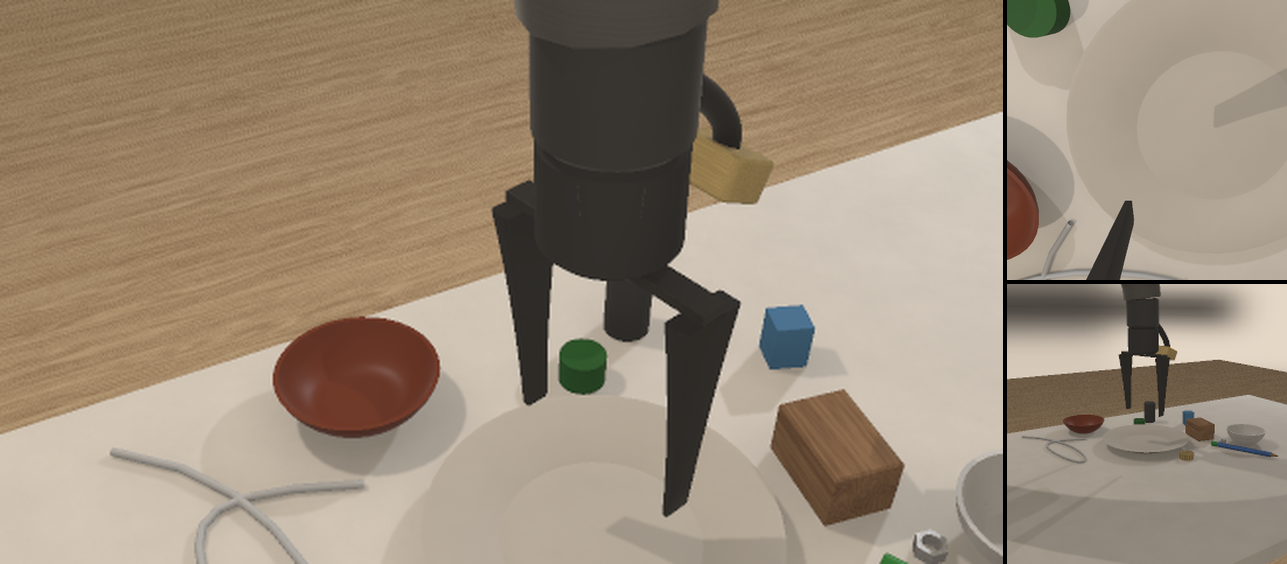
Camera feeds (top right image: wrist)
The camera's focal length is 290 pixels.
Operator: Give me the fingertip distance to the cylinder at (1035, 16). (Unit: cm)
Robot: About 14.1 cm
